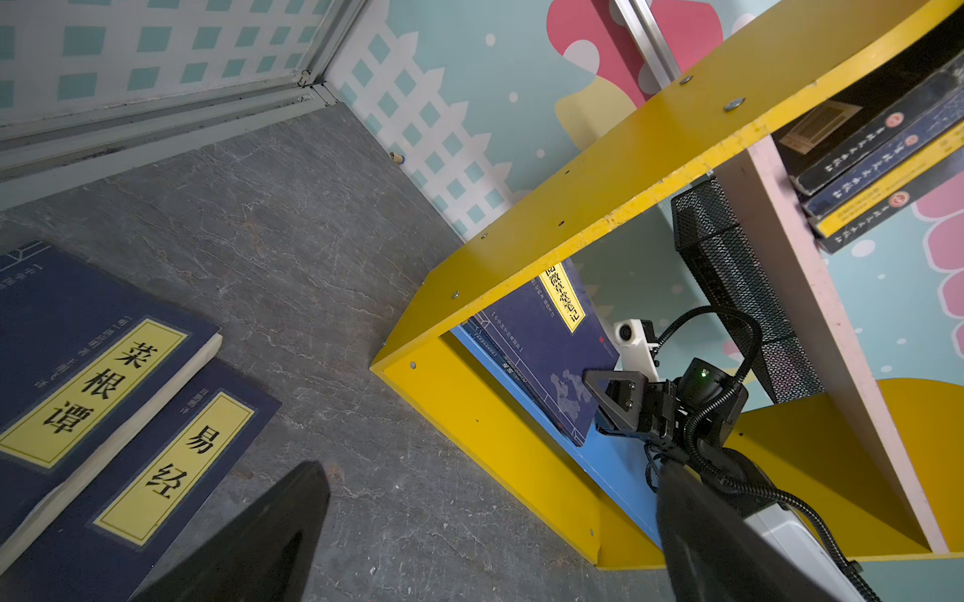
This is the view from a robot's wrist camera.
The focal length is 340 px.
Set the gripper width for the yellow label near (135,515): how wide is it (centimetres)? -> ~3.1 cm.
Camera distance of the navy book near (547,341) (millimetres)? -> ~374 mm.
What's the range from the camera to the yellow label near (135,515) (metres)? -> ~0.219 m.
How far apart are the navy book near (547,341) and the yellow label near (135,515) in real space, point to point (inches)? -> ~13.6 in.
